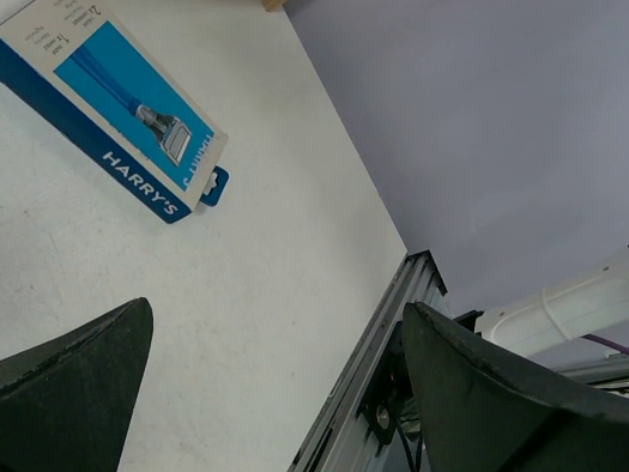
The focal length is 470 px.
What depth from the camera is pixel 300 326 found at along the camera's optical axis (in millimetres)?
527

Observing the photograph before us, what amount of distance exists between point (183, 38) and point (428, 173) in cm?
48.2

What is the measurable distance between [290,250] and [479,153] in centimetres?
41.3

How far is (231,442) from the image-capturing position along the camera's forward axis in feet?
1.302

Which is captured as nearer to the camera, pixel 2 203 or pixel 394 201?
pixel 2 203

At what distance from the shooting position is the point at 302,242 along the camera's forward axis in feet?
1.924

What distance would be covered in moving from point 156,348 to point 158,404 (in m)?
0.043

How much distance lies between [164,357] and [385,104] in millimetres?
610

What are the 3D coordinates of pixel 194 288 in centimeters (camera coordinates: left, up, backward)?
(10.8, -4.7, -42.1)

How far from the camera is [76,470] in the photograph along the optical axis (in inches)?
3.77

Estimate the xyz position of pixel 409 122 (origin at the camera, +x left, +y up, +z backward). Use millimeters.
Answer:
(-162, 194, -824)

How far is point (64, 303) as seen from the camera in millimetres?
319

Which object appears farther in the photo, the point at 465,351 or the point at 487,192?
the point at 487,192

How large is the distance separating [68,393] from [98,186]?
0.315 metres

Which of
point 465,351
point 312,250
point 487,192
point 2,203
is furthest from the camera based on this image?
point 487,192

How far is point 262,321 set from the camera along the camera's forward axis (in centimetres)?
48.0

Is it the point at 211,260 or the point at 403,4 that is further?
the point at 403,4

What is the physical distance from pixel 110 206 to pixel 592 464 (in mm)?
380

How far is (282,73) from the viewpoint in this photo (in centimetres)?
68.7

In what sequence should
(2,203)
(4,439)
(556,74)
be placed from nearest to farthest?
(4,439), (2,203), (556,74)

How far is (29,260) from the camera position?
0.310 metres

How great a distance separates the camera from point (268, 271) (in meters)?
0.514

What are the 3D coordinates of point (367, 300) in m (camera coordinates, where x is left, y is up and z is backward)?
(-0.075, -0.092, -0.673)
